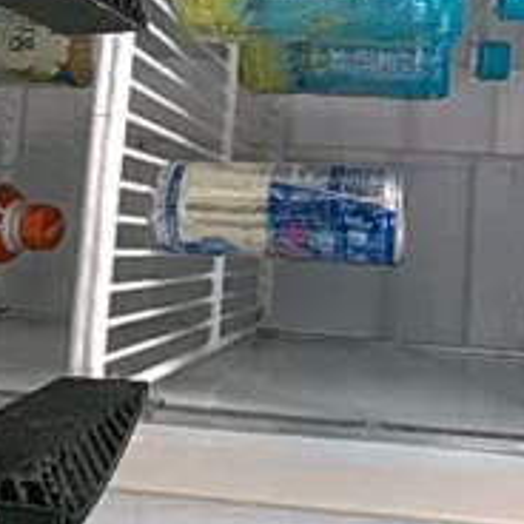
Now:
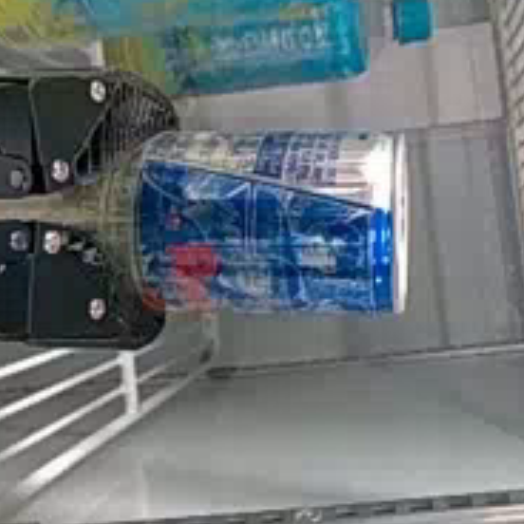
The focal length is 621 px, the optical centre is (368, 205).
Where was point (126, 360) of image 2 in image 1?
[217, 300]
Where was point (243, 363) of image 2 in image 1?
[287, 328]
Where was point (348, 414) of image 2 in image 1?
[388, 377]
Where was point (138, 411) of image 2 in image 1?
[216, 343]
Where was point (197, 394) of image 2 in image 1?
[250, 345]
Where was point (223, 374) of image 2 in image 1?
[270, 334]
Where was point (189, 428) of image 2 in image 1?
[255, 365]
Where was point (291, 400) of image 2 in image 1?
[336, 361]
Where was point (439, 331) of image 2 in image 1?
[462, 332]
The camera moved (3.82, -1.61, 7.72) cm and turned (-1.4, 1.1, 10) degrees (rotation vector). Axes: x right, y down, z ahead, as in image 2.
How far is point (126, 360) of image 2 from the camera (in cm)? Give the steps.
In image 1: (217, 300)
Lens distortion: small
Without the rotation = (217, 300) rotated by (1.4, -1.1, -10) degrees = (223, 311)
Parallax in x = 223 - 126 = 97 px
Pixels from centre = 223 - 368 = -145 px
Depth = (focal length · move right - pixels from centre · move ahead) / parallax = (621 · 3.82 - (-145) · 7.72) / 97 = (2372.22 - (-1119.4)) / 97 = 3491.62 / 97 = 36.0 cm
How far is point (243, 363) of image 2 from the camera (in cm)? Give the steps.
In image 1: (287, 328)
Lens distortion: small
Without the rotation = (287, 328) rotated by (1.4, -1.1, -10) degrees = (297, 326)
Parallax in x = 297 - 243 = 54 px
Pixels from centre = 297 - 368 = -71 px
Depth = (focal length · move right - pixels from centre · move ahead) / parallax = (621 · 3.82 - (-71) · 7.72) / 54 = (2372.22 - (-548.12)) / 54 = 2920.34 / 54 = 54.1 cm
